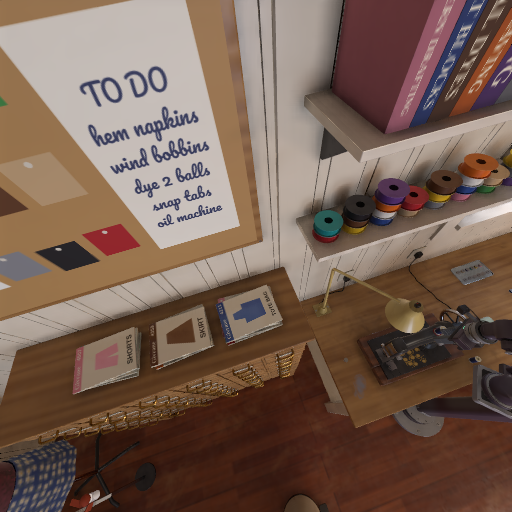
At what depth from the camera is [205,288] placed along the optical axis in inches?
36.26

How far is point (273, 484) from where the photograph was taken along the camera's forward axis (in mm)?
1528

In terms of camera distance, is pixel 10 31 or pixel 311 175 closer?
pixel 10 31

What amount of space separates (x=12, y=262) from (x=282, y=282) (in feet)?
2.583

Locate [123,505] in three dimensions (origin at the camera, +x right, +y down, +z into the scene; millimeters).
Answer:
(-911, 1716, 1544)

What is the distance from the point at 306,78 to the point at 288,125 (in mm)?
84

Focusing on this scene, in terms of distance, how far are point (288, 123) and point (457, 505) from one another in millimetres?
2365

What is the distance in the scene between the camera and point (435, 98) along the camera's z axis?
0.318m

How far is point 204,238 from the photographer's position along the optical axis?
65.5 centimetres

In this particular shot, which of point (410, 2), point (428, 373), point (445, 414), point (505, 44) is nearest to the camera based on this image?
point (410, 2)

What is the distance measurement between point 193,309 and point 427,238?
3.995ft

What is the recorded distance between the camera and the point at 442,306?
1.247 meters

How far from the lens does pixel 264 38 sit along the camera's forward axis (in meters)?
0.356

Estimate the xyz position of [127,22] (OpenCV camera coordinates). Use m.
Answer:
(-0.166, -0.302, 0.290)

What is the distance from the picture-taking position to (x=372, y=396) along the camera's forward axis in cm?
105.5

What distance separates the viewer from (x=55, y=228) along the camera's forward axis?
0.492m

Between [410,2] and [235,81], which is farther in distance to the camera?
[235,81]

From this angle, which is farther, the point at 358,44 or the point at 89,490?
the point at 89,490

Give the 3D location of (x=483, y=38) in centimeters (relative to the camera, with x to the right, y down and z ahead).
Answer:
(27.5, -26.3, 27.2)

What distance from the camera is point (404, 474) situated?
4.894 ft

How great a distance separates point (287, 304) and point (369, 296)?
28.15 inches

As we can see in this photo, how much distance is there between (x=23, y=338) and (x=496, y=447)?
2761 mm

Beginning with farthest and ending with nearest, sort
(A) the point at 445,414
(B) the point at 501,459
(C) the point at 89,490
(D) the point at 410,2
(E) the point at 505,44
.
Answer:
(C) the point at 89,490 > (B) the point at 501,459 > (A) the point at 445,414 > (E) the point at 505,44 > (D) the point at 410,2
